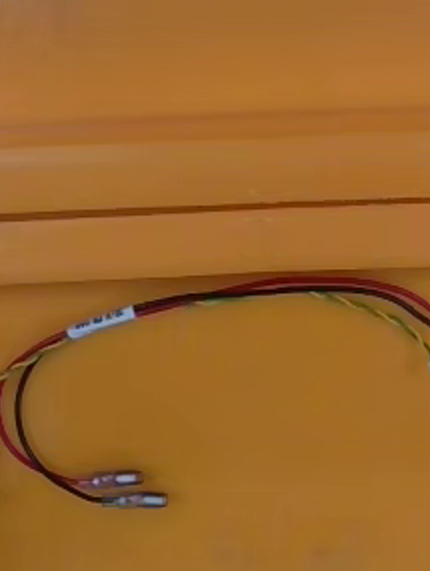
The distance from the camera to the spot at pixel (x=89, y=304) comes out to 264 millimeters.
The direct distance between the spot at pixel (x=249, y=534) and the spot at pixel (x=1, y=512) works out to 89 millimeters.
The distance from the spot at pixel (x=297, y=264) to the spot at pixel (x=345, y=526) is 125 millimeters.
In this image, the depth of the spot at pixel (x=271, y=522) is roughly 274 millimeters.
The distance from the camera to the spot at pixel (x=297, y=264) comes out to 190 millimeters.
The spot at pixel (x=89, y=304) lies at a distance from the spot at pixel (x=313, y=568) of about 123 millimeters.
